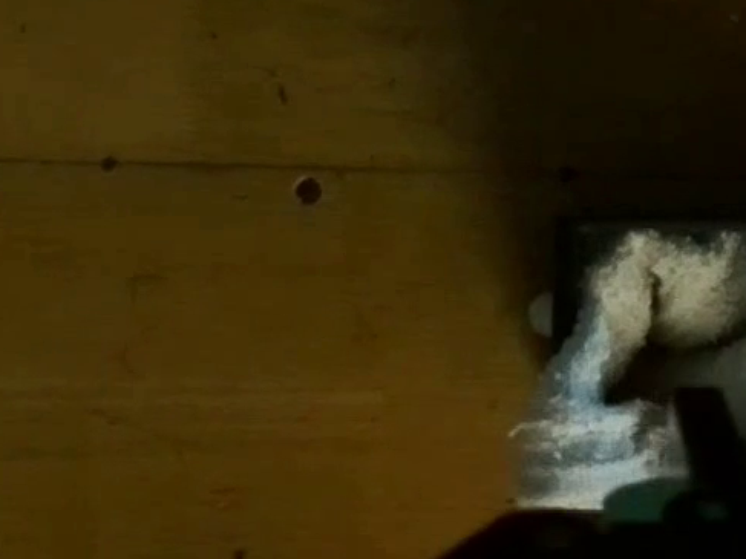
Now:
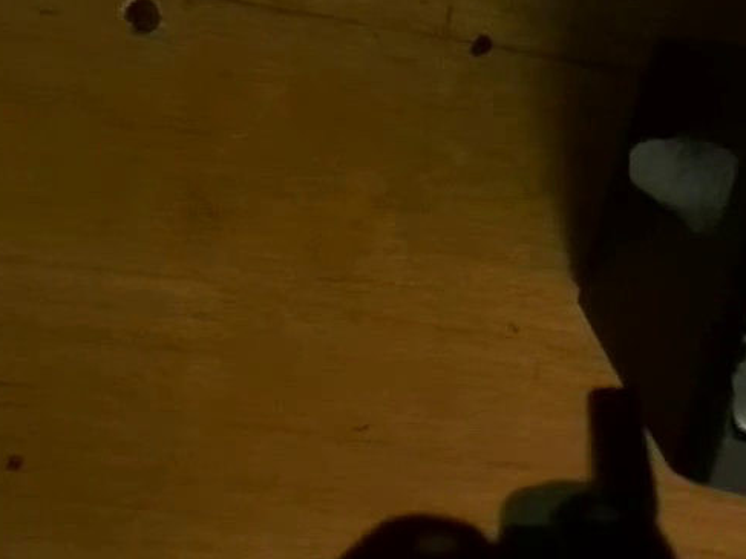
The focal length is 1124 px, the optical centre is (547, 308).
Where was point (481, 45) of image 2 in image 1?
[567, 174]
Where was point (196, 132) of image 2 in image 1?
[355, 273]
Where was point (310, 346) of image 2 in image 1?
[459, 435]
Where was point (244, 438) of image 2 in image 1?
[415, 518]
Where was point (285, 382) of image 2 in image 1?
[443, 466]
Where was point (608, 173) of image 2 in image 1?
hidden
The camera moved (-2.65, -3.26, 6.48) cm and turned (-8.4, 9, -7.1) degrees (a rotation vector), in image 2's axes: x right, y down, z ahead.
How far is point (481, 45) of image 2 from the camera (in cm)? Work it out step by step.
Match in image 1: (567, 174)
Lens distortion: small
Without the rotation = (567, 174) rotated by (8.4, -9, 7.1) degrees = (415, -7)
Shift in x = 415 - 481 = -66 px
Pixels from centre = 415 - 547 = -132 px
Depth = (focal length · move right - pixels from centre · move ahead) / shift = (1124 · (-2.65) - (-132) · 6.48) / (-66) = (-2978.6 - (-855.36)) / (-66) = -2123.24 / (-66) = 32.2 cm
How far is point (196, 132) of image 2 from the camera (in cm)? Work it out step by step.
Match in image 1: (355, 273)
Lens distortion: small
Without the rotation = (355, 273) rotated by (8.4, -9, 7.1) degrees = (179, 65)
Shift in y = 65 - 132 = -67 px
Pixels from centre = 65 - 308 = -243 px
Depth = (focal length · move down - pixels from centre · move ahead) / shift = (1124 · (-3.26) - (-243) · 6.48) / (-67) = (-3664.24 - (-1574.64)) / (-67) = -2089.6 / (-67) = 31.2 cm
